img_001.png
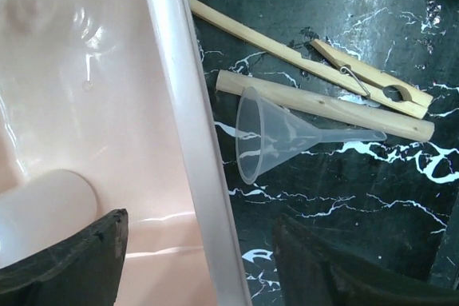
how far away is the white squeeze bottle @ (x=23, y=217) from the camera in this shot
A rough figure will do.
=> 20 cm
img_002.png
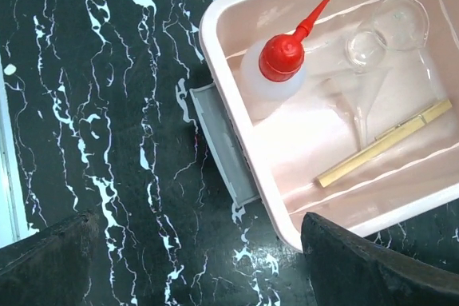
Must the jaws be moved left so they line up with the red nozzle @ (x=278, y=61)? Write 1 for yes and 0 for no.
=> 0
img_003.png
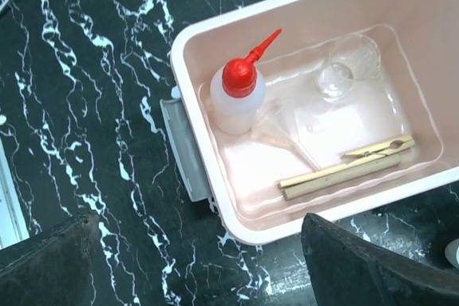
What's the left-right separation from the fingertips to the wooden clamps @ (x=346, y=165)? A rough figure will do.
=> 18 cm right
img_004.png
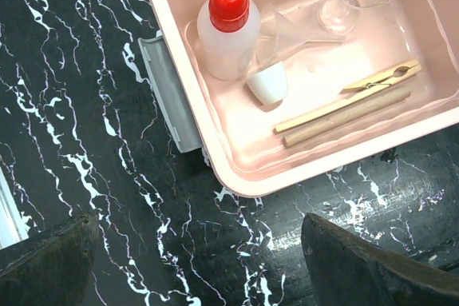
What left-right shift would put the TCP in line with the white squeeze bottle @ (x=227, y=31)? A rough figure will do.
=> 2 cm right
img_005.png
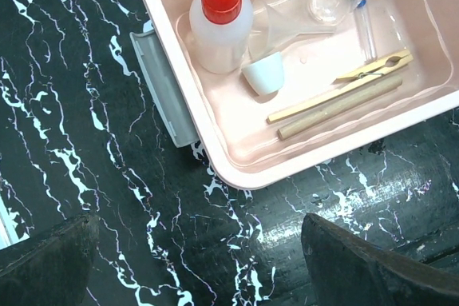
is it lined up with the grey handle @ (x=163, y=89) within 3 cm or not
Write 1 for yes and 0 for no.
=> 0
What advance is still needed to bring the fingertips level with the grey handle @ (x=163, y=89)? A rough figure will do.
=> 16 cm
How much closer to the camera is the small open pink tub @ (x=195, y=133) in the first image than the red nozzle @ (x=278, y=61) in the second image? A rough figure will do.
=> 14 cm
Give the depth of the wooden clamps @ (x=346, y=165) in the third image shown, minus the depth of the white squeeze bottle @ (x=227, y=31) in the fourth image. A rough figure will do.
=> 14 cm
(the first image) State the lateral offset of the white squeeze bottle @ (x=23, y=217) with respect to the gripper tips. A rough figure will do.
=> 10 cm left
